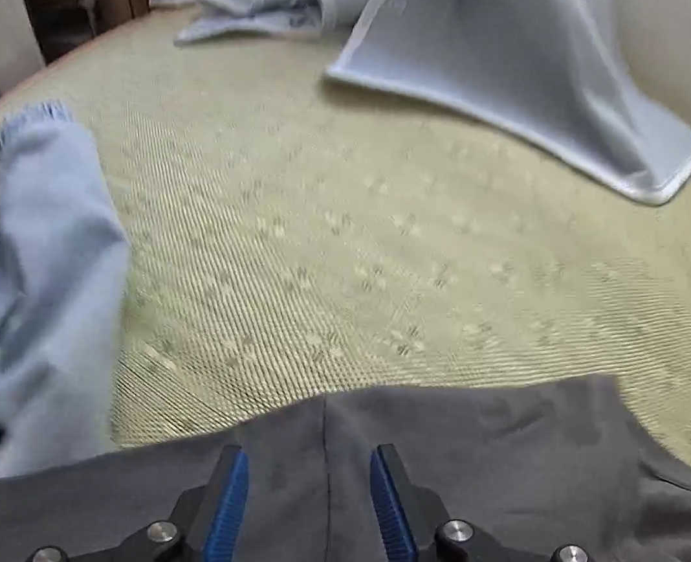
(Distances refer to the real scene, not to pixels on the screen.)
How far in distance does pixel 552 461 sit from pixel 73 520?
0.206 metres

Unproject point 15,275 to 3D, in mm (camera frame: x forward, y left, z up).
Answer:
(151, 164, 11)

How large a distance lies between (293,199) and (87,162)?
0.138m

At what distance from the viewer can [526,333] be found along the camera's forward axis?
19.0cm

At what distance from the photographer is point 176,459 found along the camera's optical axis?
0.453 feet

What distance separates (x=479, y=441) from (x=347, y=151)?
204mm

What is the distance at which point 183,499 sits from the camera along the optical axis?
7.7 cm

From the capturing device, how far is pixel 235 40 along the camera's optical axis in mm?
432

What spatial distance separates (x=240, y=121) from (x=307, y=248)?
0.152 metres

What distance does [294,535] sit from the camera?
0.123 metres

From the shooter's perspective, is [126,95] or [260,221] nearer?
[260,221]

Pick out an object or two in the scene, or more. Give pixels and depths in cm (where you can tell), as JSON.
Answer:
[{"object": "woven mat", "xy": [383, 241], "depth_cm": 21.9}, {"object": "grey garment", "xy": [446, 486]}, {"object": "pale blue blanket", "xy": [543, 66], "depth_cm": 32.7}]

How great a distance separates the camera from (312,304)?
191 mm

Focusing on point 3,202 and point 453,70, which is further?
point 453,70

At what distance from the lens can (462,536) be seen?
0.221 ft

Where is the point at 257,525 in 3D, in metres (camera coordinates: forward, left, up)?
(0.124, 0.032, -0.089)

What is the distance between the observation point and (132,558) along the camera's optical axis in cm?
5.4

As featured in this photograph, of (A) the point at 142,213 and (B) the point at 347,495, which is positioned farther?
(A) the point at 142,213
